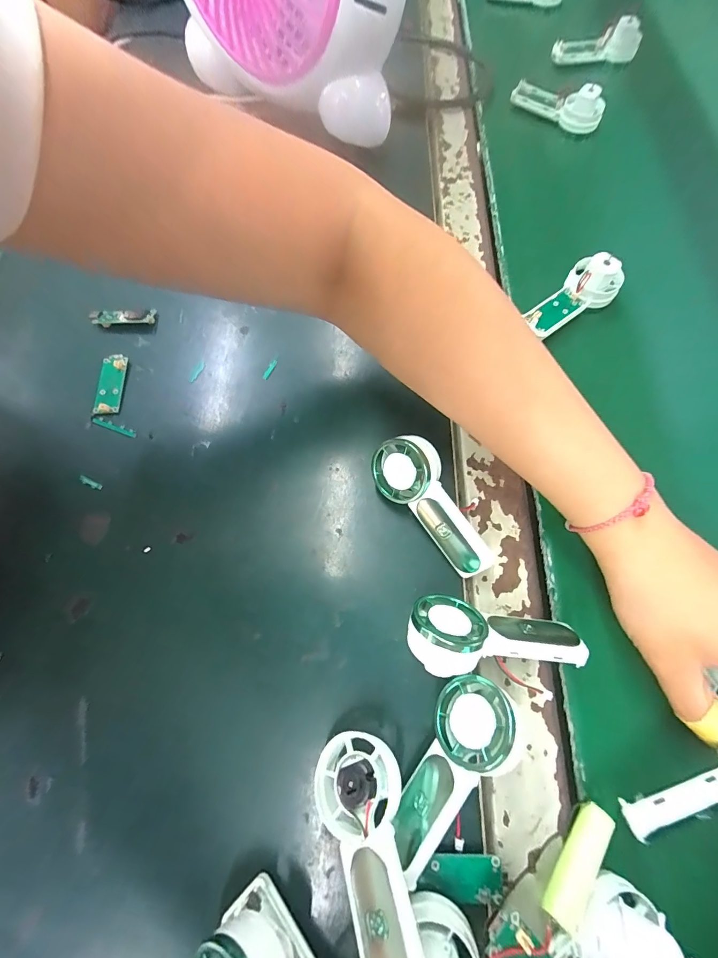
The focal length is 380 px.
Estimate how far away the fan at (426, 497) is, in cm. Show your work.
Opposite edges: (390, 439), (464, 578)
Actual span ≈ 9.4 cm
Apparent span = √((464 − 390)² + (578 − 439)²) = 157 px
Distance = focal length × actual span / apparent span = 380 × 9.4 / 157 = 22.8 cm
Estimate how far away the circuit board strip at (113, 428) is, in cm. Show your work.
Opposite edges: (91, 417), (136, 435)
Actual span ≈ 3.5 cm
Apparent span = √((136 − 91)² + (435 − 417)²) = 48 px
Distance = focal length × actual span / apparent span = 380 × 3.5 / 48 = 27.7 cm
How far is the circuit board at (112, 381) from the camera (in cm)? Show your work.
Opposite edges: (117, 354), (105, 415)
Actual span ≈ 4.8 cm
Apparent span = √((117 − 105)² + (415 − 354)²) = 62 px
Distance = focal length × actual span / apparent span = 380 × 4.8 / 62 = 29.4 cm
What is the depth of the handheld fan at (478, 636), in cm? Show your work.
Opposite edges: (407, 622), (585, 664)
Actual span ≈ 9.5 cm
Apparent span = √((585 − 407)² + (664 − 622)²) = 183 px
Distance = focal length × actual span / apparent span = 380 × 9.5 / 183 = 19.7 cm
